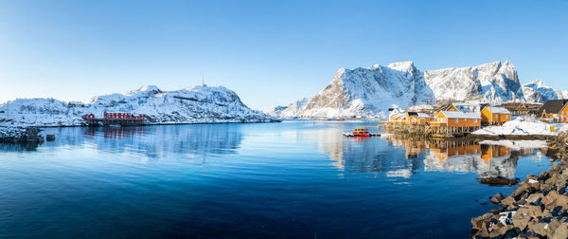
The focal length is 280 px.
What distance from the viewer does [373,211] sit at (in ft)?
48.8

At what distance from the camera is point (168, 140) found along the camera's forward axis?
60.4 metres

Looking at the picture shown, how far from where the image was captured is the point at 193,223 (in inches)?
515

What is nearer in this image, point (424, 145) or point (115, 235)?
point (115, 235)

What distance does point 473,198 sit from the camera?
17.3m

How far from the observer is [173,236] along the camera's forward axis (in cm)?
1173

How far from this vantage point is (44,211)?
48.2ft

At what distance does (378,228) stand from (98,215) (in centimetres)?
1385

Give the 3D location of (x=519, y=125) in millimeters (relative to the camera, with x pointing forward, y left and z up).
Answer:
(62906, -53722, -1405)

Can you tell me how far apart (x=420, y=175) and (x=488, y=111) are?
67146mm

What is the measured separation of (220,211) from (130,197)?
659 centimetres

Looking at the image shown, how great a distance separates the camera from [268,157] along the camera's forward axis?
116 ft

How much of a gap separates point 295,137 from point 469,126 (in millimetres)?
43551

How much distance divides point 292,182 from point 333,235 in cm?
929

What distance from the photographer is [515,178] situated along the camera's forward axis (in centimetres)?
2291

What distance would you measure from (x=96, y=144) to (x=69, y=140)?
1308 cm

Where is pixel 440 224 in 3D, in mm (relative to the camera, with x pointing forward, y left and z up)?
(13297, -7563, -5049)

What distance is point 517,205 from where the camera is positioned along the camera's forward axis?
44.5ft

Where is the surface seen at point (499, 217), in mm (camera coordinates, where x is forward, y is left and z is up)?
(12141, -9492, -4318)

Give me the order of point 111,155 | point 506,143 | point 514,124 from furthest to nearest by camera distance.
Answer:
point 514,124 → point 506,143 → point 111,155

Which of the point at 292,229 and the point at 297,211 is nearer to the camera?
the point at 292,229

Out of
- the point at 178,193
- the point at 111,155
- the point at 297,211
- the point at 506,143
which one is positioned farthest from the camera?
the point at 506,143

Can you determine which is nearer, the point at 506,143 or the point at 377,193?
the point at 377,193
